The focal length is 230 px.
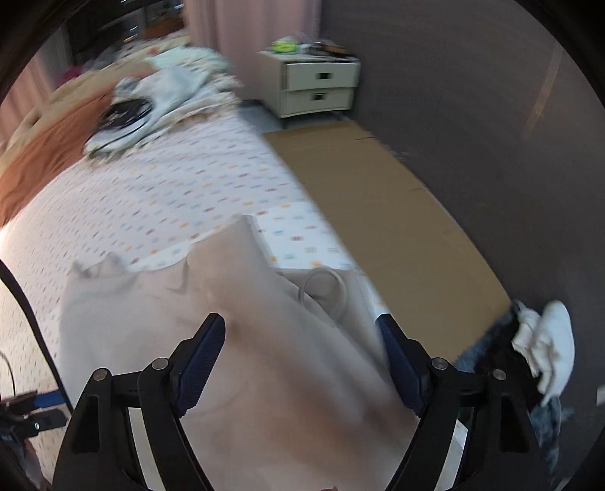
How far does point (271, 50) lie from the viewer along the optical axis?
91.3 centimetres

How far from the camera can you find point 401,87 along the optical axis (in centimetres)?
82.2

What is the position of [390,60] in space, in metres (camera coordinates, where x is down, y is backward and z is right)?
(-0.899, -0.778, 0.418)

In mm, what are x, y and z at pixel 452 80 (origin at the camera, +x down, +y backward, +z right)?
(-664, -584, 586)

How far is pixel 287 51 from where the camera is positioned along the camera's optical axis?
920 millimetres

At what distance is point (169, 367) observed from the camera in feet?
0.230

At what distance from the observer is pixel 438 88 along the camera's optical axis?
665 mm

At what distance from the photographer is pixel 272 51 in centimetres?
91.2

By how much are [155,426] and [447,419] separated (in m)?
0.089

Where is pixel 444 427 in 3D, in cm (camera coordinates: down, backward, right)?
(5.3, -4.5, 4.3)

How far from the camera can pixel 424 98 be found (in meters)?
0.753

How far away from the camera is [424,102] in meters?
0.762

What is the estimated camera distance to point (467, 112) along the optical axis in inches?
23.94
